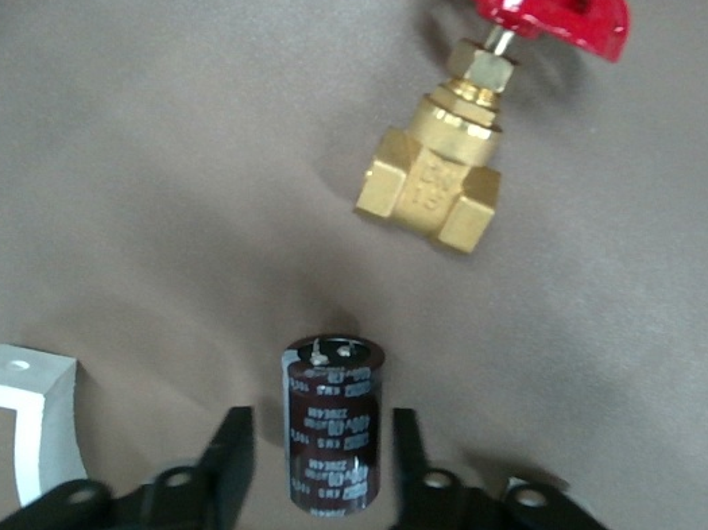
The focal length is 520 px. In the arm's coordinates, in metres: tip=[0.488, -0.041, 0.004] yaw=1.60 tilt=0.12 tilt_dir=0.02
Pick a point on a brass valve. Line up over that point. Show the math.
Brass valve: at (437, 184)
Where the gripper would land: (320, 455)
Gap right in the image ≈ 0.032 m
Gap up in the image ≈ 0.085 m
Image right, in the arm's axes = (cos(yaw), sin(yaw)) = (cos(1.60), sin(1.60)) = (-0.029, 1.000)
Image up, in the arm's axes = (-sin(yaw), cos(yaw)) = (-1.000, -0.029)
Move = gap right · image right + gap up · image up = 0.032 · (-0.029, 1.000) + 0.085 · (-1.000, -0.029) = (-0.086, 0.030) m
New position = tip + move = (0.488, -0.041) + (-0.086, 0.030) = (0.402, -0.011) m
Length of the move = √((-0.086)² + 0.030²) = 0.091 m
Lined up before the move (within 0.02 m)? 0.091 ≥ 0.02, so no
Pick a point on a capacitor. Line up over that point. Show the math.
Capacitor: at (332, 424)
Where the gripper would land: (320, 455)
Gap right in the image ≈ 0.005 m
Gap up in the image ≈ 0.023 m
Image right, in the arm's axes = (cos(yaw), sin(yaw)) = (cos(1.60), sin(1.60)) = (-0.029, 1.000)
Image up, in the arm's axes = (-sin(yaw), cos(yaw)) = (-1.000, -0.029)
Move = gap right · image right + gap up · image up = 0.005 · (-0.029, 1.000) + 0.023 · (-1.000, -0.029) = (-0.023, 0.004) m
New position = tip + move = (0.488, -0.041) + (-0.023, 0.004) = (0.465, -0.037) m
Length of the move = √((-0.023)² + 0.004²) = 0.023 m
Lined up before the move (within 0.02 m)? 0.023 ≥ 0.02, so no
